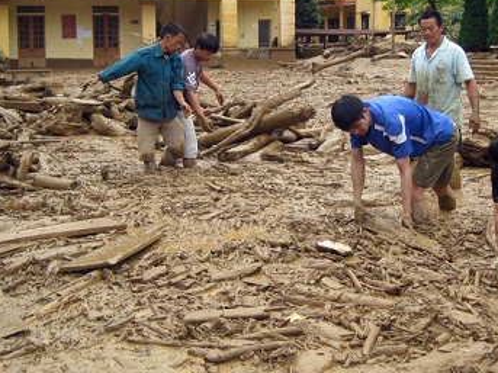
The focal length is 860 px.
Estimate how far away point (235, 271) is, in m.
5.809
